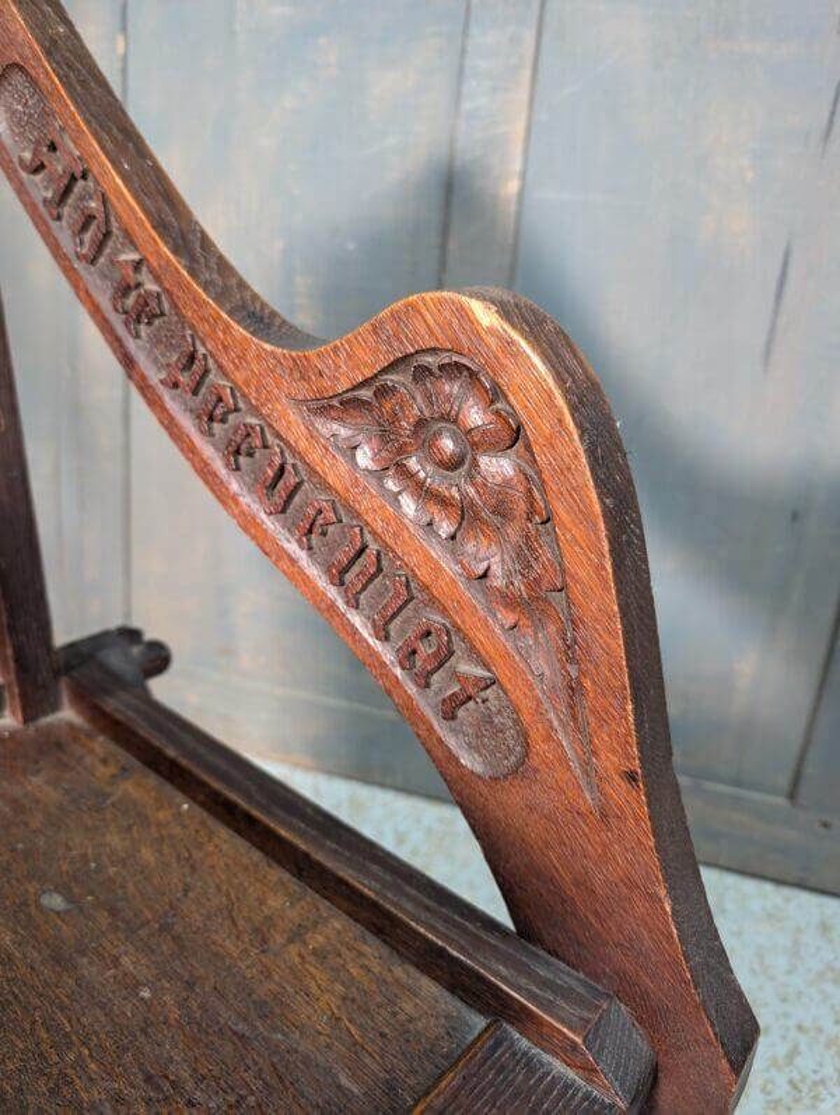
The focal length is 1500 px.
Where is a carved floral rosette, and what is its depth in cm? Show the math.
Position in the image: (473, 507)
Edges: (394, 364), (591, 796)
Apparent span = √((591 - 394)² + (796 - 364)²) = 475 px
Physical span ≈ 18.0 cm
Distance from the camera = focal length × physical span / apparent span = 1500 × 18.0 / 475 = 56.8 cm
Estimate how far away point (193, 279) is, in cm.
64.6
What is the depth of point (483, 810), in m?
0.63
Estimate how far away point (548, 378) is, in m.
0.52
